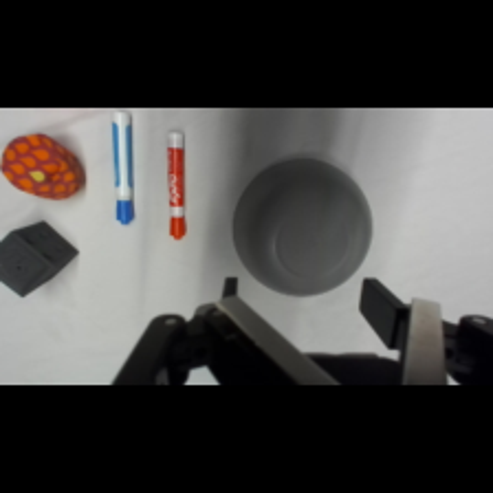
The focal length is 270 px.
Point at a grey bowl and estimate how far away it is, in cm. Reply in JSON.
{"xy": [302, 225], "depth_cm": 28.4}
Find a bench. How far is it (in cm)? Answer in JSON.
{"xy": [441, 177], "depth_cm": 33.9}
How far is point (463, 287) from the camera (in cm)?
38.6
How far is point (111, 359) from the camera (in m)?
0.388
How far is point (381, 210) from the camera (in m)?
0.347
